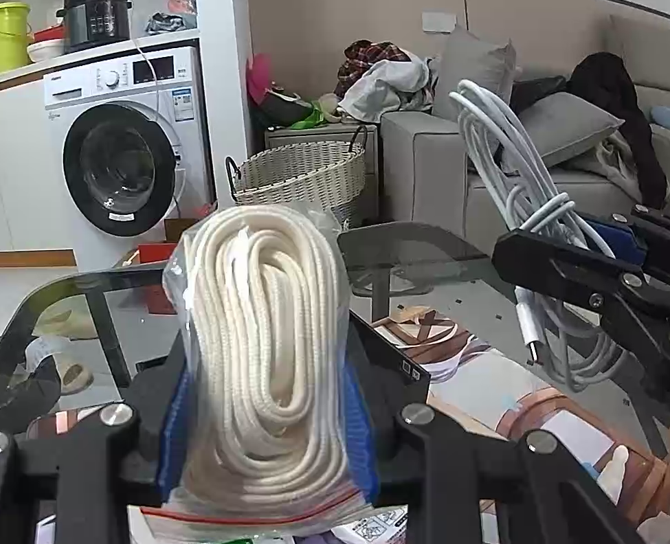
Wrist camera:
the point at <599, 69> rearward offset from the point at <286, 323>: 54 inches
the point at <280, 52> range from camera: 67 inches
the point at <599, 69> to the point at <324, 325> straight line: 80 inches
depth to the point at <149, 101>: 48 inches
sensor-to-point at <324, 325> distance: 4 inches
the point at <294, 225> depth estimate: 5 inches
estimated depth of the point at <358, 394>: 4 inches
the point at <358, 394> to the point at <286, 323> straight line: 1 inch
